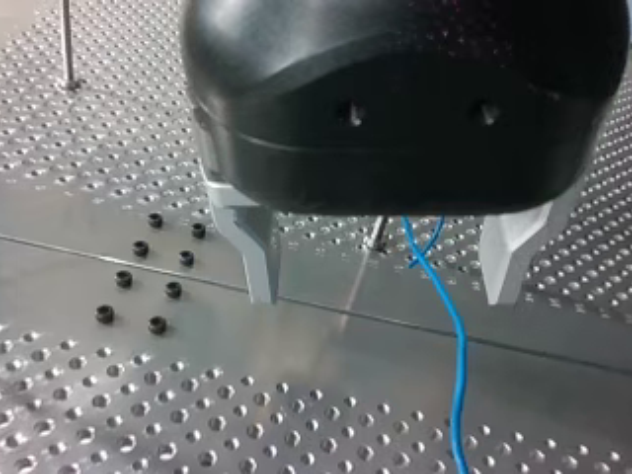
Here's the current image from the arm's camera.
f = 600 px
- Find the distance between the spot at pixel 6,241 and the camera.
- Somewhere near 38.4 cm.
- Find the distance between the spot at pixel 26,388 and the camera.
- Somewhere near 31.1 cm.
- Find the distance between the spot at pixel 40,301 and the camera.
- Somewhere near 35.5 cm.
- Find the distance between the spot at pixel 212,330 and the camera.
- Somewhere near 36.1 cm.
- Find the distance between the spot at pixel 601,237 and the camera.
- Somewhere near 52.0 cm.
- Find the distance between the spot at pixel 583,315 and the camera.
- Somewhere near 43.7 cm.
